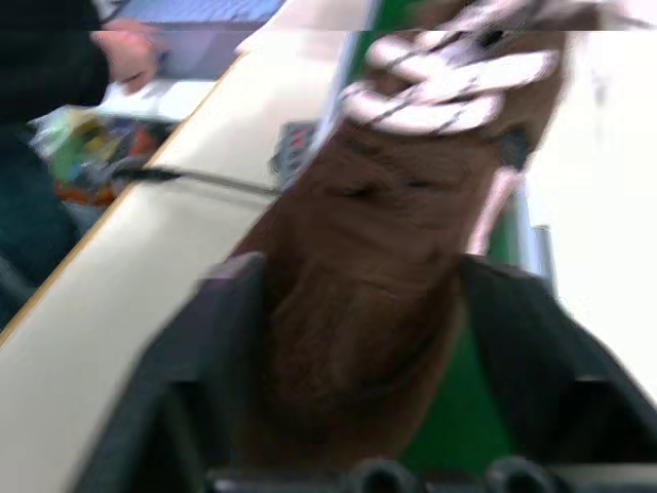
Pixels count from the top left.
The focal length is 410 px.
The spot at (570,282) is more remote from the camera than the spot at (207,315) by 0.125 meters.
Comparing the spot at (430,69) and the spot at (195,306), the more distant object is the spot at (430,69).
The spot at (503,103) has a depth from the camera of 0.107 meters.
Straight-line distance, the spot at (503,103) to the spot at (195,306): 0.092 meters.
